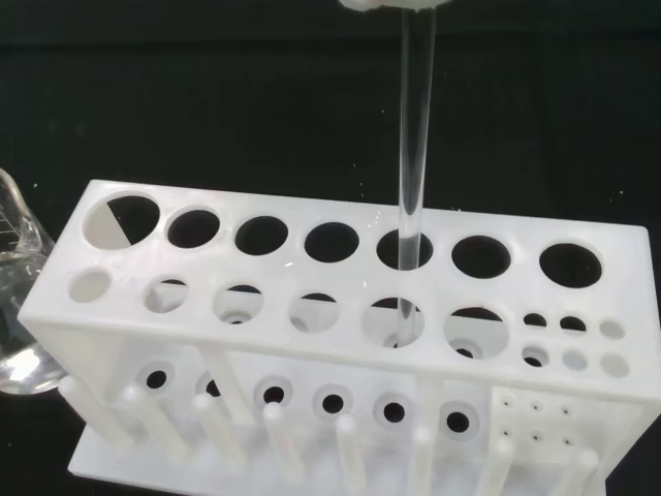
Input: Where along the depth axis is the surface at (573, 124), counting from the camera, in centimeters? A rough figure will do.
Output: About 40 centimeters
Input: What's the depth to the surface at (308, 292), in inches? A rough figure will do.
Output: About 9 inches
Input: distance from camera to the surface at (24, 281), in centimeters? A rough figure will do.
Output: About 26 centimeters
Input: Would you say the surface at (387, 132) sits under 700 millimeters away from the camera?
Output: Yep
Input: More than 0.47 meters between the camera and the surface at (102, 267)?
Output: Nope
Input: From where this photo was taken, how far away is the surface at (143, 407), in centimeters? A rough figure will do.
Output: About 24 centimeters
